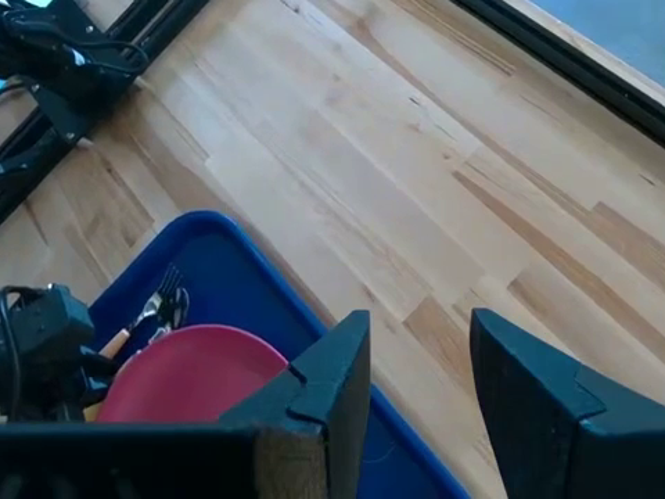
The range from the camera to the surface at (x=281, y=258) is 48.1 centimeters.
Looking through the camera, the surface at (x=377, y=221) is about 45.1 centimeters away.
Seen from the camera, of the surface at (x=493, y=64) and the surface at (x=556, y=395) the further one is the surface at (x=493, y=64).
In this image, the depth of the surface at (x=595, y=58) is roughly 38.7 centimeters.
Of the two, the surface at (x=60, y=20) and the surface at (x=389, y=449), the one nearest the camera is the surface at (x=389, y=449).
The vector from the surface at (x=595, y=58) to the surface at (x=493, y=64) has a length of 9.4 centimeters.
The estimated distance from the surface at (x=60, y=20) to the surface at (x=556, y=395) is 75.3 centimeters.
